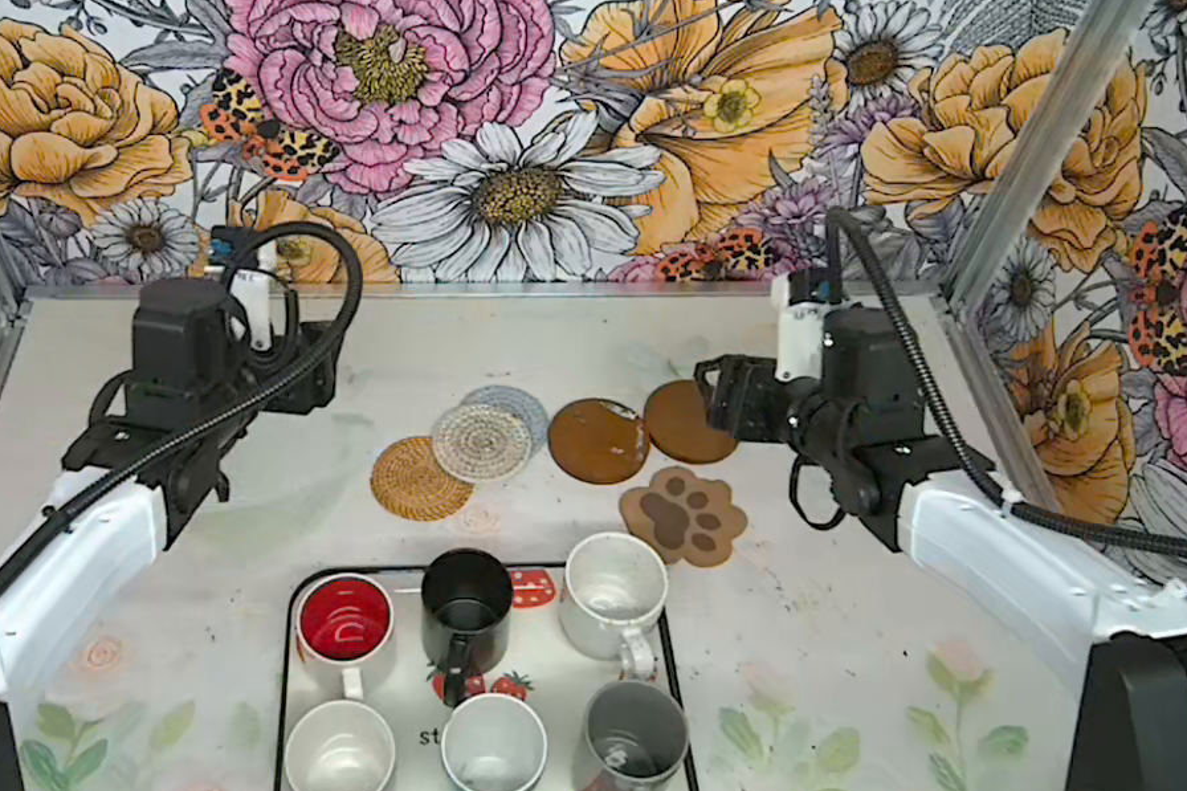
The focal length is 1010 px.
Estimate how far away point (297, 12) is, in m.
1.011
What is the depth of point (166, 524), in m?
0.617
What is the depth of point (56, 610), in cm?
50.9
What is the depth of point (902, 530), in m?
0.651
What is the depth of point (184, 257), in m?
1.261
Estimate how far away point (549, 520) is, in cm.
104.2
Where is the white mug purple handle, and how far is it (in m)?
(342, 757), 0.854 m
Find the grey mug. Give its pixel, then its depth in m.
(637, 734), 0.849 m
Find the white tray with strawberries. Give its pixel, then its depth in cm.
(404, 755), 87.7 cm
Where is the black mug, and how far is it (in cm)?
(466, 595), 92.1 cm
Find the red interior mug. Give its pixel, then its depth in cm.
(346, 619), 93.1 cm
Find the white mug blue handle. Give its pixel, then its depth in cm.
(497, 758), 85.9 cm
